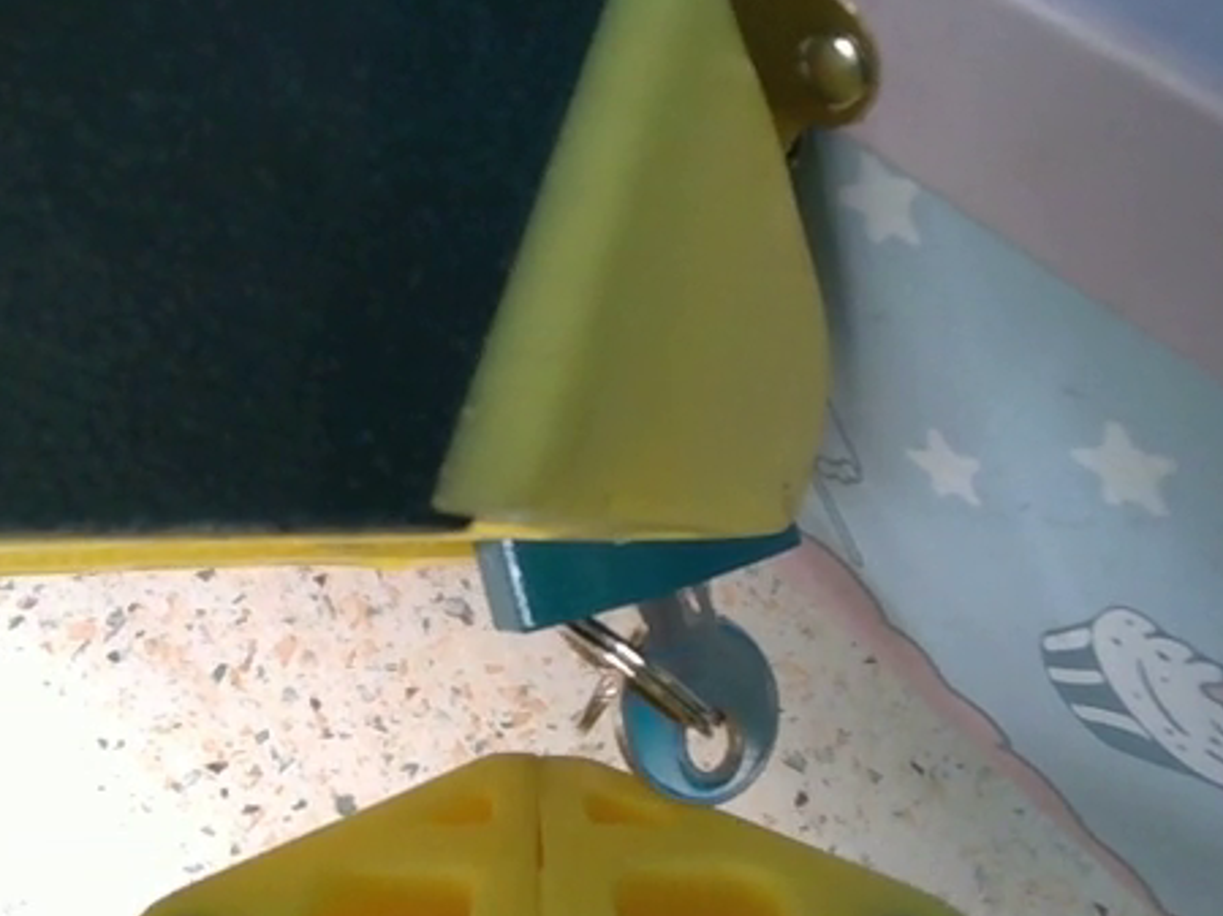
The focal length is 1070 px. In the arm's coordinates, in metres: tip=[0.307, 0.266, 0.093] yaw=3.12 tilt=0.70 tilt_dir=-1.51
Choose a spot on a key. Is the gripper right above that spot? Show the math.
Key: pixel (699, 713)
Where the gripper would land: (570, 745)
Offset right in the image ≈ 0.014 m
Offset up in the image ≈ 0.008 m
Image right, in the arm's axes = (cos(yaw), sin(yaw)) = (cos(3.12), sin(3.12)) = (-1.000, 0.022)
Image up, in the arm's axes = (-sin(yaw), cos(yaw)) = (-0.022, -1.000)
Move = offset right · image right + offset up · image up = 0.014 · (-1.000, 0.022) + 0.008 · (-0.022, -1.000) = (-0.014, -0.008) m
New position = tip + move = (0.307, 0.266) + (-0.014, -0.008) = (0.293, 0.258) m
Distance to move = √((-0.014)² + (-0.008)²) = 0.016 m
Lined up (within 0.02 m)? 0.016 < 0.02, so yes
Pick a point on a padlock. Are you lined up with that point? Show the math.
Padlock: pixel (615, 569)
Where the gripper would land: (570, 745)
Offset right in the image ≈ 0.008 m
Offset up in the image ≈ 0.018 m
Image right, in the arm's axes = (cos(yaw), sin(yaw)) = (cos(3.12), sin(3.12)) = (-1.000, 0.022)
Image up, in the arm's axes = (-sin(yaw), cos(yaw)) = (-0.022, -1.000)
Move = offset right · image right + offset up · image up = 0.008 · (-1.000, 0.022) + 0.018 · (-0.022, -1.000) = (-0.008, -0.018) m
New position = tip + move = (0.307, 0.266) + (-0.008, -0.018) = (0.299, 0.248) m
Distance to move = √((-0.008)² + (-0.018)²) = 0.01970 m
Lined up (within 0.02 m)? 0.01970 < 0.02, so yes
